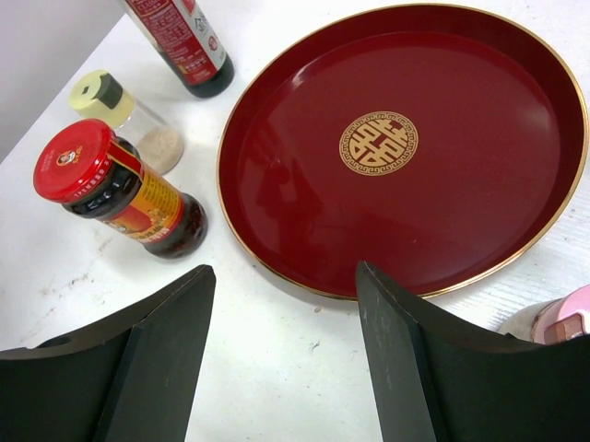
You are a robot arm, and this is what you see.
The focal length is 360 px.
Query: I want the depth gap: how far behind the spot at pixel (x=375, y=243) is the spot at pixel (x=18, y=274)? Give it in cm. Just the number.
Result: 12.0
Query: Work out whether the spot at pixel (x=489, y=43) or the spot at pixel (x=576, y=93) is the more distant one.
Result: spot at pixel (x=489, y=43)
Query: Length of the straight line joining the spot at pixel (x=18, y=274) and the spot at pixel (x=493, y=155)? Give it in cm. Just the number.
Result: 50.4
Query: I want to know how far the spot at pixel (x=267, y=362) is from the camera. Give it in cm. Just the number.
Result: 28.1
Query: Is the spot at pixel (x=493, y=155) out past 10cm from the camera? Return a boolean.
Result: True
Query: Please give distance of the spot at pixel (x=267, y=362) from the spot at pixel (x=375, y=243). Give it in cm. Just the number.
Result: 12.6
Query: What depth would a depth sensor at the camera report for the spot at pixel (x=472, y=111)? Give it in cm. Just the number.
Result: 31.3
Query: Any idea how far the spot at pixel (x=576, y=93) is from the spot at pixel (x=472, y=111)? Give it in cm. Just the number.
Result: 7.2
